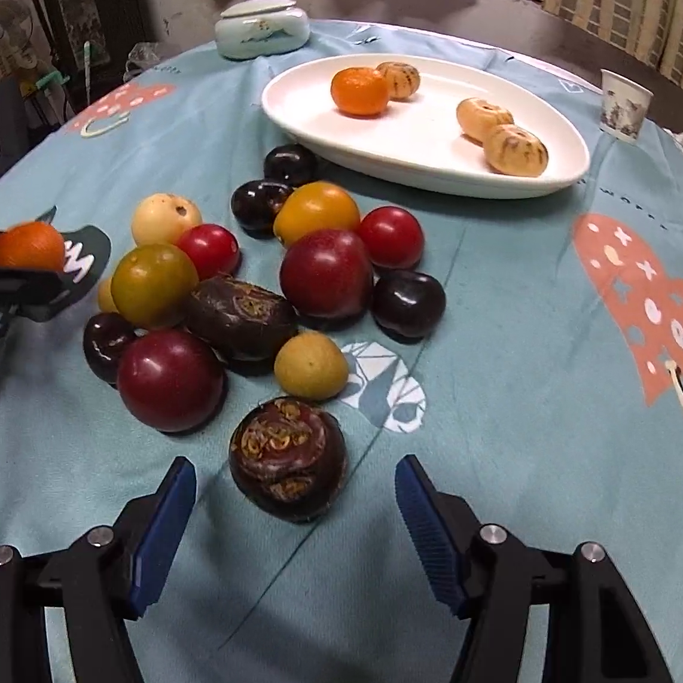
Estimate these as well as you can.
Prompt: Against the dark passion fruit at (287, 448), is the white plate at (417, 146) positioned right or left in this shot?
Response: right

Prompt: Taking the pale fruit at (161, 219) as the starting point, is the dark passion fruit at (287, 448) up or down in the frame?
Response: down

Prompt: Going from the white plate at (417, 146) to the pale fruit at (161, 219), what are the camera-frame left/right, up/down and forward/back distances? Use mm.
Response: left 153 millimeters / down 79 millimeters / back 46 millimeters

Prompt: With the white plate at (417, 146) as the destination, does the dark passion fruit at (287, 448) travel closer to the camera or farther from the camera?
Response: farther

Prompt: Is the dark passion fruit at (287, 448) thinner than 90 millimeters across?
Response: yep

